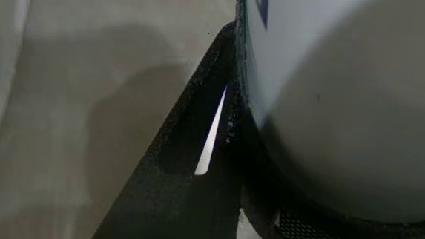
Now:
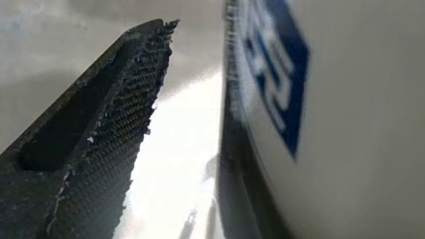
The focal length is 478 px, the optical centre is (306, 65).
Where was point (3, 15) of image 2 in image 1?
out of view
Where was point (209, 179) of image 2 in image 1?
hidden
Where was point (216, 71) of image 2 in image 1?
hidden
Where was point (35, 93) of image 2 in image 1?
[114, 43]
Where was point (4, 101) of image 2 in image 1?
[86, 48]
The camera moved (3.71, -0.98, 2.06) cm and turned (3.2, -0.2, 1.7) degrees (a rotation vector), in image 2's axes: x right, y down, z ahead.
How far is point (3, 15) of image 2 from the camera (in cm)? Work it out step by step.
Same point in image 1: out of view, so can't triangulate
Depth by eye ≈ 28.1 cm
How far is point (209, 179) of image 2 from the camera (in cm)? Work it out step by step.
Same point in image 1: hidden, so can't triangulate
Depth by eye ≈ 25.5 cm
